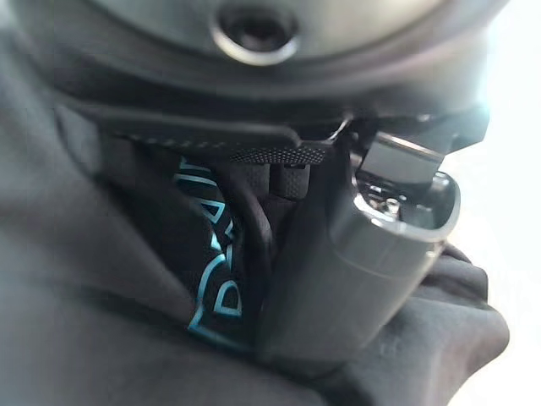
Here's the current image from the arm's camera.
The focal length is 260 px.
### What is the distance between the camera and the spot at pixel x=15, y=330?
7.9cm

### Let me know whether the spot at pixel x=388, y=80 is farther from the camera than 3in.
No

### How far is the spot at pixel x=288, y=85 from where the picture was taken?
5.0cm

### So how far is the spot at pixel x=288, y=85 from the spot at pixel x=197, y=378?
8.8cm

